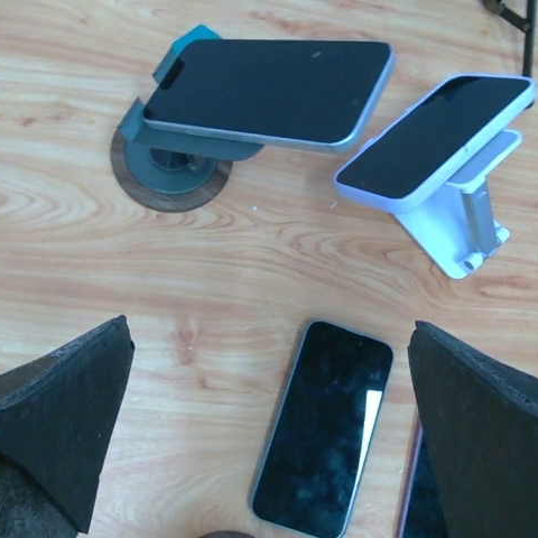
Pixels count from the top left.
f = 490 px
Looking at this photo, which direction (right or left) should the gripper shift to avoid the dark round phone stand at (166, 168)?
right

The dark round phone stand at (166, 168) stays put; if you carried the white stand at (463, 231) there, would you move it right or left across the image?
left

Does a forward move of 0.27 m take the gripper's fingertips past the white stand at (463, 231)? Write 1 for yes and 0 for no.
1

